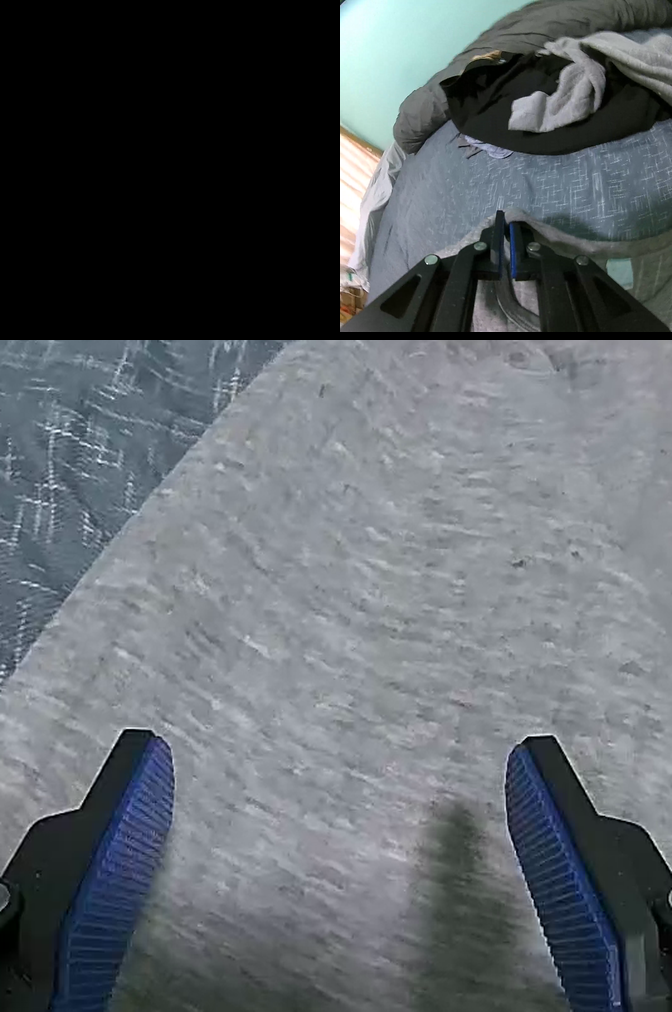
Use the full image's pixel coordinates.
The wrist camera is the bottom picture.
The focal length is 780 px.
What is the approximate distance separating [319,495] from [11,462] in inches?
3.17

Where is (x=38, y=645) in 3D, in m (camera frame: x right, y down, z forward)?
(-0.060, -0.005, 0.148)

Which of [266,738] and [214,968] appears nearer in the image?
[214,968]

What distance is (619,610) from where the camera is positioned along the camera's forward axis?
0.184 metres

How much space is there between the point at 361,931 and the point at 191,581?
0.265 feet

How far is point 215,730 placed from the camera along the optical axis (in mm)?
155

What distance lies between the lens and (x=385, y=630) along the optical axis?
6.96 inches

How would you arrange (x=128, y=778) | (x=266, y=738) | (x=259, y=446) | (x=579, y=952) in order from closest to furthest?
(x=579, y=952), (x=128, y=778), (x=266, y=738), (x=259, y=446)

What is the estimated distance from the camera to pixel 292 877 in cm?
14.8

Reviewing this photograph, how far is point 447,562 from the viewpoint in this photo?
0.616 feet

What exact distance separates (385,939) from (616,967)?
75mm

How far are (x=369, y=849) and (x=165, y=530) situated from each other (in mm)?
81

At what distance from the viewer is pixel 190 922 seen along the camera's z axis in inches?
5.48

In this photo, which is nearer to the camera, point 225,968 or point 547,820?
point 547,820

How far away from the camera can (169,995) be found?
13.2 centimetres

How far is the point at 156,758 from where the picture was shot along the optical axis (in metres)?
0.121

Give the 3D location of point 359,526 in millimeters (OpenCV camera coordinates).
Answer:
(6, -36, 187)
